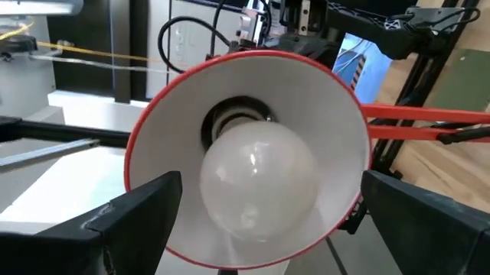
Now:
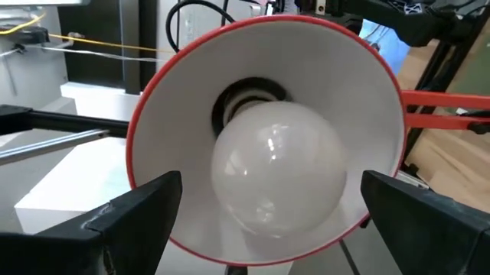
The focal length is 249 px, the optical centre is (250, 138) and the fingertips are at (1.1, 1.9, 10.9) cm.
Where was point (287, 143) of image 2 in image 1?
[267, 159]
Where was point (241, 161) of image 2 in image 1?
[227, 173]
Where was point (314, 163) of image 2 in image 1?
[290, 176]
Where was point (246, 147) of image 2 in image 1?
[232, 161]
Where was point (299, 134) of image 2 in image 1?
[278, 151]
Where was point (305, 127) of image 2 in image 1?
[283, 145]
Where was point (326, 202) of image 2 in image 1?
[302, 210]
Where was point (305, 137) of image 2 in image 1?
[283, 153]
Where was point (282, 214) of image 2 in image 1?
[265, 220]
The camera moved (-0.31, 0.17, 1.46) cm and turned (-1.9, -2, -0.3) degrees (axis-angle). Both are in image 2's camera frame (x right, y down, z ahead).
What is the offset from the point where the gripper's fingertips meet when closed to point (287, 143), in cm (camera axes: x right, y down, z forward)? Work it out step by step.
Same point in image 1: (267, 159)
Lens distortion: small, but there's too little parallax to triangulate reliably
Depth: about 10.7 cm
Right of the camera = (x - centre x) * depth / focal length = (287 - 250) * 10.7 / 249 = 1.6 cm
Down from the camera = (y - centre y) * depth / focal length = (143 - 138) * 10.7 / 249 = 0.2 cm
From the fingertips = (right, down, depth) - fingertips = (1.6, 0.2, 10.7) - (1.1, 1.9, 10.9) = (0.5, -1.7, -0.2) cm
Between the fingers? maybe
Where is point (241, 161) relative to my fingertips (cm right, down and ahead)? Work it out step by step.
Same point in image 1: (227, 173)
Lens distortion: small
Without the rotation = (227, 173) rotated by (1.9, 2, 0.3) degrees = (236, 164)
Parallax in x = 236 - 241 = -5 px, too small to triangulate
Depth: about 11.0 cm
Right of the camera = (x - centre x) * depth / focal length = (241 - 250) * 11.0 / 249 = -0.4 cm
Down from the camera = (y - centre y) * depth / focal length = (161 - 138) * 11.0 / 249 = 1.0 cm
From the fingertips = (right, down, depth) - fingertips = (-0.4, 1.0, 11.0) - (1.1, 1.9, 10.9) = (-1.5, -0.9, 0.1) cm
Between the fingers? yes
